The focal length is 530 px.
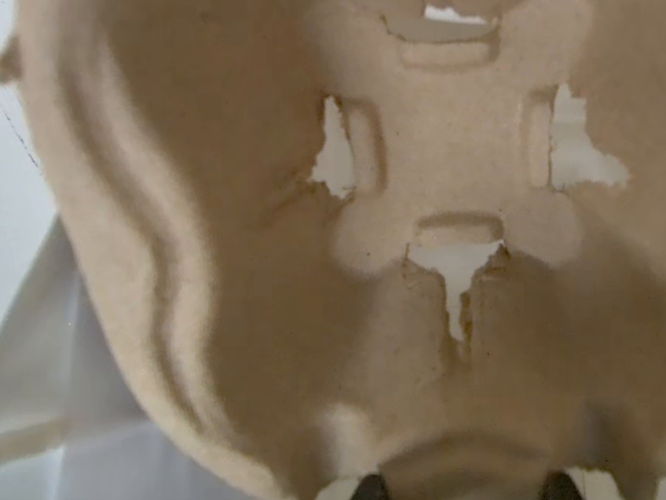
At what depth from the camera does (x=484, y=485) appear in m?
0.09

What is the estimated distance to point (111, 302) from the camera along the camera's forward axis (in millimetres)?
86

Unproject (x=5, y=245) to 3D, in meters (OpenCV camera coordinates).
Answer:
(-0.201, -0.006, 0.405)

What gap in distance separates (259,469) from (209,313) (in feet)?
0.09

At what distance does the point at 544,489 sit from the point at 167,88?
81mm

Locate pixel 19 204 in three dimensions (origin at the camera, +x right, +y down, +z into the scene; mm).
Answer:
(-195, -31, 404)

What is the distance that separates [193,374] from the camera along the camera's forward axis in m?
0.09

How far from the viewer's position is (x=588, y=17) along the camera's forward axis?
7.6 cm

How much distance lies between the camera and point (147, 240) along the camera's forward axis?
8.2cm

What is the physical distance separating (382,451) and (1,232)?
0.38 meters

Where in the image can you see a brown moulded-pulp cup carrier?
[266, 152]

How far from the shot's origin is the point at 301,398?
4.06 inches

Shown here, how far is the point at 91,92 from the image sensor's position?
7.3 centimetres

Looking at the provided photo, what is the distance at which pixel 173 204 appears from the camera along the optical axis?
0.270ft
